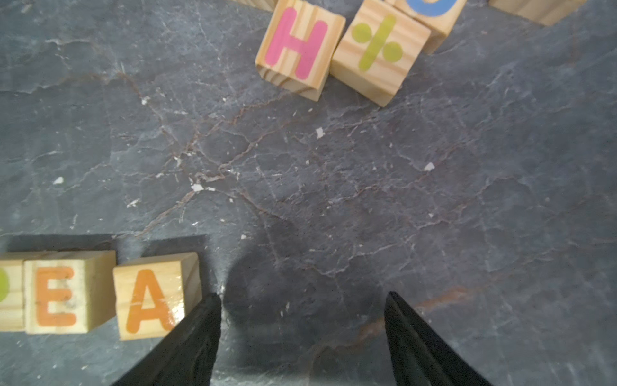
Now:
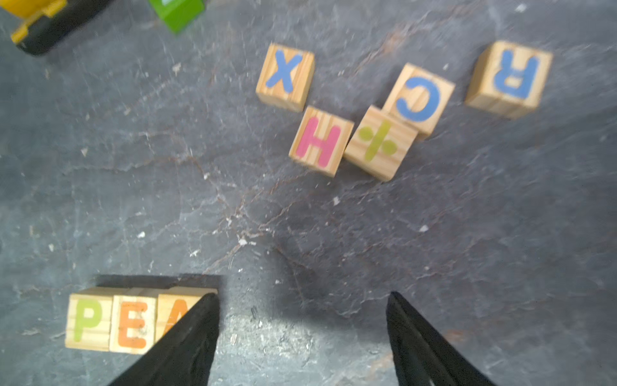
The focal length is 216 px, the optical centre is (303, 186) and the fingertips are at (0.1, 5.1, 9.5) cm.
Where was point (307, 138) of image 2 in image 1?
[281, 38]
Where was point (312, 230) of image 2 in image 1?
[289, 170]
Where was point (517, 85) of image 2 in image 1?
out of view
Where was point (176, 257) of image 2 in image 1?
[108, 209]
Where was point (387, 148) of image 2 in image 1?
[390, 53]
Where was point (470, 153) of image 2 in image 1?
[492, 71]
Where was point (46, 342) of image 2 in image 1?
out of view
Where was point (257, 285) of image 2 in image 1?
[218, 241]
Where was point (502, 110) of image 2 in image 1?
[534, 13]
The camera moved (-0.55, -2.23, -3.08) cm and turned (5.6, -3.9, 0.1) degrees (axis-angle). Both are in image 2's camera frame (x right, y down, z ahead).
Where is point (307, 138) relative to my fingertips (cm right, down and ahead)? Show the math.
Same point in image 1: (281, 38)
Lens distortion: small
Without the rotation = (281, 38) rotated by (-5.6, 3.9, -0.1) degrees = (296, 68)
Disparity in y = 68 − 138 = -70 px
Pixels from centre = 68 − 186 = -118 px
Depth = (focal length × move down − pixels from centre × move ahead) / disparity = (216 × (-2.23) − (-118) × (-3.08)) / (-70) = (-481.68 − 363.44) / (-70) = -845.12 / (-70) = 12.1 cm
Right of the camera ≈ 0.3 cm
Down from the camera ≈ -2.5 cm
From the fingertips = (right, down, depth) − fingertips = (0.3, -2.5, 12.1) − (0.1, 5.1, 9.5) = (0.2, -7.6, 2.6) cm
Between the fingers? no
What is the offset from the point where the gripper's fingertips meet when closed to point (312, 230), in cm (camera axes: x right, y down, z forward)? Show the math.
Same point in image 1: (289, 170)
Lens distortion: small, but non-square pixels can throw off triangulation
Depth by eye ≈ 13.6 cm
Right of the camera ≈ 0.6 cm
Down from the camera ≈ 2.5 cm
From the fingertips = (right, down, depth) − fingertips = (0.6, 2.5, 13.6) − (0.1, 5.1, 9.5) = (0.5, -2.6, 4.1) cm
Between the fingers? no
